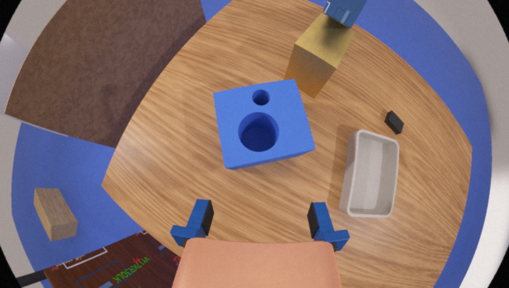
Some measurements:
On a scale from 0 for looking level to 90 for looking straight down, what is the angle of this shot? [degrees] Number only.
80

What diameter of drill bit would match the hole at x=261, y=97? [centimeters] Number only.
2.2

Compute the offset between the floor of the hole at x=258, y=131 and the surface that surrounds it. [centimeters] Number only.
6.7

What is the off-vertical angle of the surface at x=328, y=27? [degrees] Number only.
90

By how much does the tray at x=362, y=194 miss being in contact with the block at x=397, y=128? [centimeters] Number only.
3.6

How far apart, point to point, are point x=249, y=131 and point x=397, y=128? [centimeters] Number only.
30.0

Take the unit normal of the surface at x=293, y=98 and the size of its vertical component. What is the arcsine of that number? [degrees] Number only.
90

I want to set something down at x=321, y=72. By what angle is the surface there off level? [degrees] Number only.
90

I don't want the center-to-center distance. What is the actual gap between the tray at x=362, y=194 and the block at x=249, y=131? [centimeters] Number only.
8.8

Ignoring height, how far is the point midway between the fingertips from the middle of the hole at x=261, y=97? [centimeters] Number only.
12.3

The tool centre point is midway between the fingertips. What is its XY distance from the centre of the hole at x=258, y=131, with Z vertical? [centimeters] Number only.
8.0

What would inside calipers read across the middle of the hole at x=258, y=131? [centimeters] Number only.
4.7

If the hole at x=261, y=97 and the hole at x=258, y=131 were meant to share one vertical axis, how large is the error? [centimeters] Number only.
4.3

